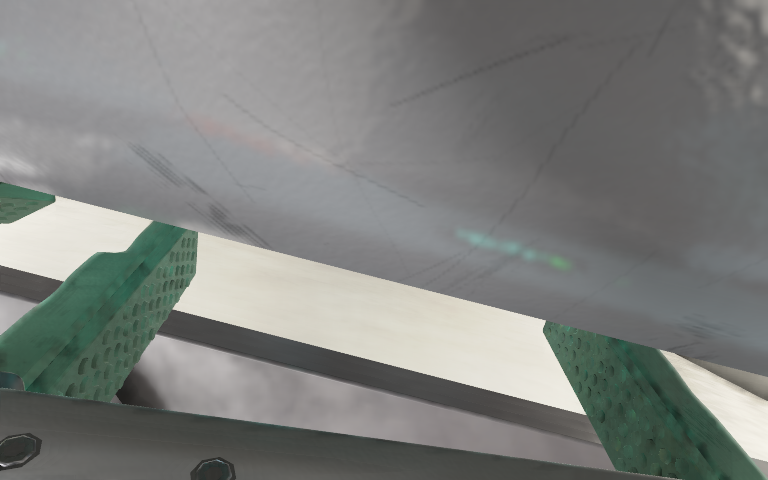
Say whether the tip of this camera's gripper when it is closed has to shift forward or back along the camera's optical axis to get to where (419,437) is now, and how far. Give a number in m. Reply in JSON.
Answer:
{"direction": "forward", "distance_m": 0.074}

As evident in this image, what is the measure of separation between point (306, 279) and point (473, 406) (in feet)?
1.694

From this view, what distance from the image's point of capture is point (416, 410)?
0.741ft

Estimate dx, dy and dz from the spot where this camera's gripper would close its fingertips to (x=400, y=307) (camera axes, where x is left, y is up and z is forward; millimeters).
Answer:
(-24, -83, 541)

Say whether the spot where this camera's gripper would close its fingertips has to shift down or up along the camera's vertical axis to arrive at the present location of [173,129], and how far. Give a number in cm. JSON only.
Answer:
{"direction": "up", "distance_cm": 1.7}

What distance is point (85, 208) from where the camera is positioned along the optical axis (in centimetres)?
86.5

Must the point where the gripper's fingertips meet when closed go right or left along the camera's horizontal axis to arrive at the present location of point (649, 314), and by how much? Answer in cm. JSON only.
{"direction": "right", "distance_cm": 1.6}

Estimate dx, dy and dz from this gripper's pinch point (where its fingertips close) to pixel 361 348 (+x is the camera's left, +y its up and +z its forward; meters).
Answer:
(0.020, -0.088, 0.301)

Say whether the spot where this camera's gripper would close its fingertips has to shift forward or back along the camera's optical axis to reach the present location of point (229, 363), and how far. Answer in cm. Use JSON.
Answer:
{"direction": "forward", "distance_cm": 7.4}

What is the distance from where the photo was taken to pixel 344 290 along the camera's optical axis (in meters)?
0.714

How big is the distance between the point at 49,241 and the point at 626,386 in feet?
2.044

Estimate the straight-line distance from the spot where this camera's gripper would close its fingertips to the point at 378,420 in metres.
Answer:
0.103

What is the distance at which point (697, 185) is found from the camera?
21 millimetres

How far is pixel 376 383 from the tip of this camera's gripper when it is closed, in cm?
9.7

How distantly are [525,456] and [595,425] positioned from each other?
4.56 inches

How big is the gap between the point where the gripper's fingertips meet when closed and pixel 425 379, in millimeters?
121

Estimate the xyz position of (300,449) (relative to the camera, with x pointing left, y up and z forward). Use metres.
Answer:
(0.010, -0.025, 0.060)

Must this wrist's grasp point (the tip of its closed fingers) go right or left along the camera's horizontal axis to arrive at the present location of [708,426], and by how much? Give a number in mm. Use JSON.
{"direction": "right", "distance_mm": 67}

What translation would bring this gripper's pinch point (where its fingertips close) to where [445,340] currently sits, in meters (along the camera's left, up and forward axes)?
(-0.071, -0.104, 0.414)

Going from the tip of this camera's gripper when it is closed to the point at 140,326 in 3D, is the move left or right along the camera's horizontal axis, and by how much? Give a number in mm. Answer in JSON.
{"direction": "left", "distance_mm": 53}
